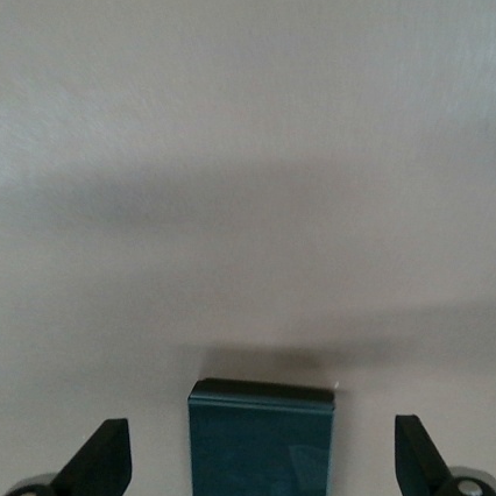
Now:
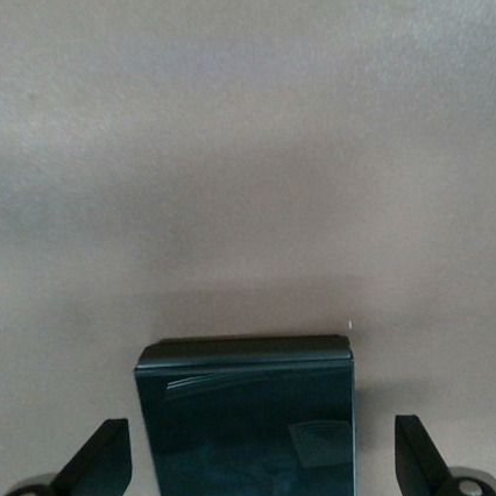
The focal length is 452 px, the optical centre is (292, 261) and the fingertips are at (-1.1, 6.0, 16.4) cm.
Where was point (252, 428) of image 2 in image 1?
[262, 447]
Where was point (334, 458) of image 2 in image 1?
[318, 474]
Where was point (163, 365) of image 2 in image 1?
[207, 397]
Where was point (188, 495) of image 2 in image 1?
[211, 489]
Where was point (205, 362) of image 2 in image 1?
[235, 399]
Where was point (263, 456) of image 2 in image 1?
[267, 468]
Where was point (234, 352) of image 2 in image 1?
[256, 393]
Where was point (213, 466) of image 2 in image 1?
[231, 471]
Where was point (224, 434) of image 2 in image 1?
[242, 449]
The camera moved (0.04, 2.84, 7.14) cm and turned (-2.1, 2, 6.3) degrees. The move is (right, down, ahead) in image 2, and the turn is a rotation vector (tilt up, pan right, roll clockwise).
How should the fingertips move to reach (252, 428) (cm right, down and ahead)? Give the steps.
In image 1: (262, 447)
Lens distortion: small
With the camera's turn undone = (262, 447) rotated by (2.1, -2, -6.3) degrees = (266, 431)
Disparity in x = 266 - 252 = 14 px
Pixels from centre = 266 - 292 = -26 px
Depth = (focal length * move right - pixels from centre * move ahead) / disparity = (452 * 0.04 - (-26) * 7.14) / 14 = (18.08 - (-185.64)) / 14 = 203.72 / 14 = 14.6 cm
Right of the camera = (x - centre x) * depth / focal length = (252 - 292) * 14.6 / 452 = -1.3 cm
Down from the camera = (y - centre y) * depth / focal length = (428 - 261) * 14.6 / 452 = 5.4 cm
Offset = (right, down, depth) - fingertips = (-1.3, 5.4, 14.6) - (-1.1, 6.0, 16.4) = (-0.2, -0.6, -1.8) cm
Would closing now pinch that exact spot? yes
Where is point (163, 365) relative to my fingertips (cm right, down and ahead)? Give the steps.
In image 1: (207, 397)
Lens distortion: small
With the camera's turn undone = (207, 397) rotated by (2.1, -2, -6.3) degrees = (206, 389)
Disparity in x = 206 - 163 = 43 px
Pixels from centre = 206 - 292 = -86 px
Depth = (focal length * move right - pixels from centre * move ahead) / disparity = (452 * 0.04 - (-86) * 7.14) / 43 = (18.08 - (-614.04)) / 43 = 632.12 / 43 = 14.7 cm
Right of the camera = (x - centre x) * depth / focal length = (163 - 292) * 14.7 / 452 = -4.2 cm
Down from the camera = (y - centre y) * depth / focal length = (365 - 261) * 14.7 / 452 = 3.4 cm
Offset = (right, down, depth) - fingertips = (-4.2, 3.4, 14.7) - (-1.1, 6.0, 16.4) = (-3.1, -2.6, -1.7) cm
Would closing now pinch that exact spot? no
